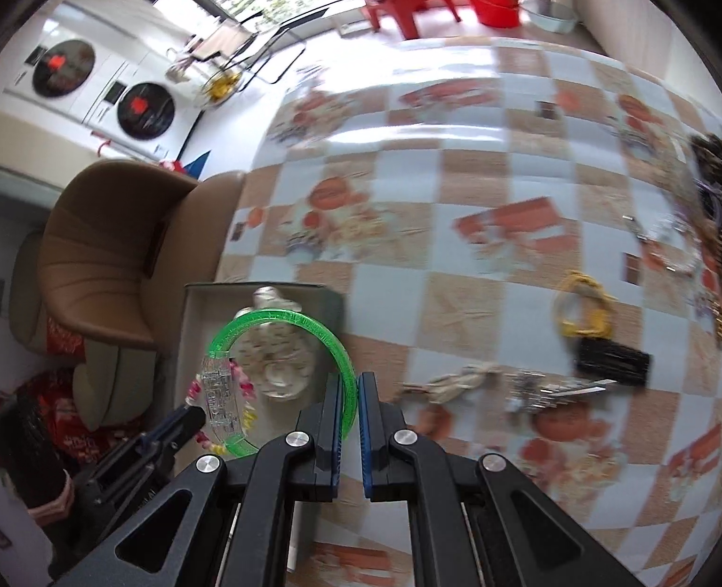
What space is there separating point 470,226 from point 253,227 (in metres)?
0.250

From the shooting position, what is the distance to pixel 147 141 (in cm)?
142.8

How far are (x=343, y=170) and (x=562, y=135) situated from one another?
238 mm

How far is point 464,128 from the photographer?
0.809ft

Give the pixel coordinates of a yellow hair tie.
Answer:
[583,309]

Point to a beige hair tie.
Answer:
(453, 381)

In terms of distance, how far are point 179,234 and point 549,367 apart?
0.789 meters

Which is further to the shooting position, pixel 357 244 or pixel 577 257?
pixel 357 244

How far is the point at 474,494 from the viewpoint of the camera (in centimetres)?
6.0

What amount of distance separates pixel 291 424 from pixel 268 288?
131mm

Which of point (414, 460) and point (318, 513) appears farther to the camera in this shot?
point (318, 513)

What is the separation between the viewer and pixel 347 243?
0.275 metres

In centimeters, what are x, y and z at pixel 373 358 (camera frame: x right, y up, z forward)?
(1.1, -5.5, 24.0)

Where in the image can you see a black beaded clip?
(611, 360)

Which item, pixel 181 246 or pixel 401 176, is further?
pixel 181 246

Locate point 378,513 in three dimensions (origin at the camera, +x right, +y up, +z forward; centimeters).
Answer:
(1.8, -19.4, 20.3)

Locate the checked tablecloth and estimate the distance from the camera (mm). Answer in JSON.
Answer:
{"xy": [449, 153], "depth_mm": 249}

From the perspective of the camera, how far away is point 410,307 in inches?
9.32

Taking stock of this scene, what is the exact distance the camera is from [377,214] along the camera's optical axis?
26.7 centimetres

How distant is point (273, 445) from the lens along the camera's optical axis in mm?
74

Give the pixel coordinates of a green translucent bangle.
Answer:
(285, 316)

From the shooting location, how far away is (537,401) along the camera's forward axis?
177 mm
